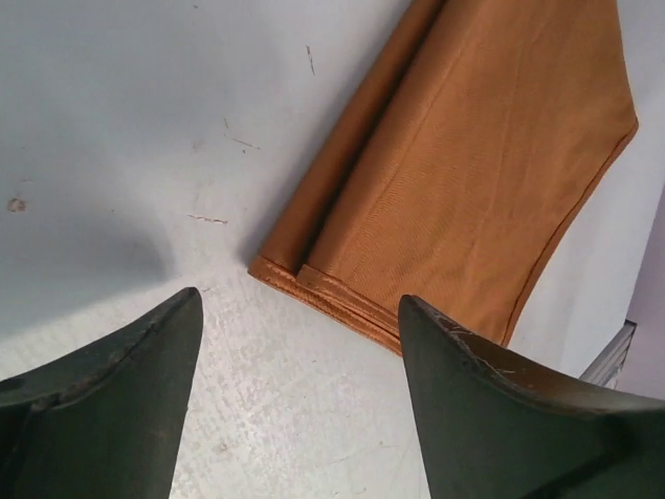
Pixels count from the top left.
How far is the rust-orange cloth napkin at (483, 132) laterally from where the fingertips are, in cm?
Looks like 9.8 centimeters to the right.
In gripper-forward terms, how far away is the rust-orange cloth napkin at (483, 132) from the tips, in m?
Roughly 0.117 meters ahead of the tips.
